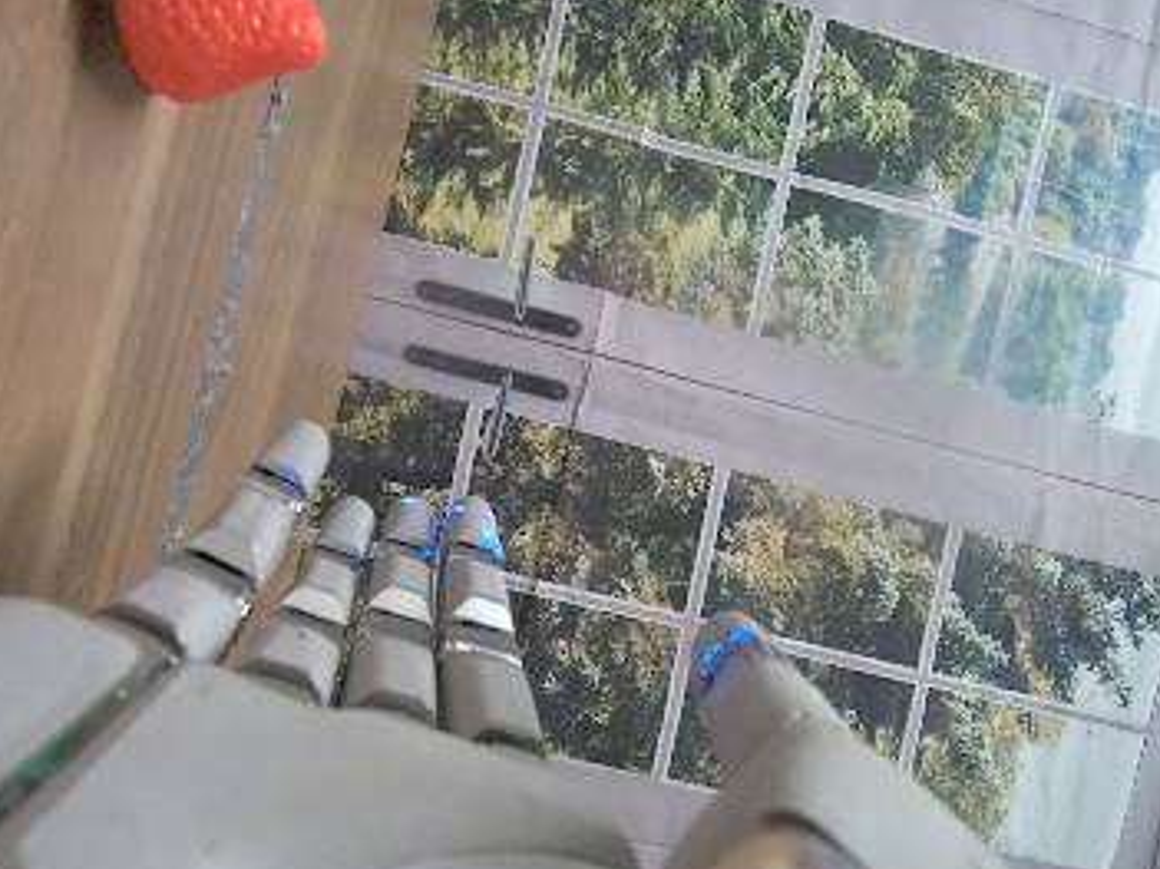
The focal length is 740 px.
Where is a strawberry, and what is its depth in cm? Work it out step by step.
Pixel: (216, 8)
Edge pixels: (117, 8), (315, 8)
Size in pixels = 315 - 117 = 198 px
Real size ≈ 4.2 cm
Distance from the camera = focal length * real size / size in pixels = 740 * 4.2 / 198 = 15.7 cm
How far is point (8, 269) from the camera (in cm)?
16.1
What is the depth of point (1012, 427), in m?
0.588
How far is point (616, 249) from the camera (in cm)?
56.2
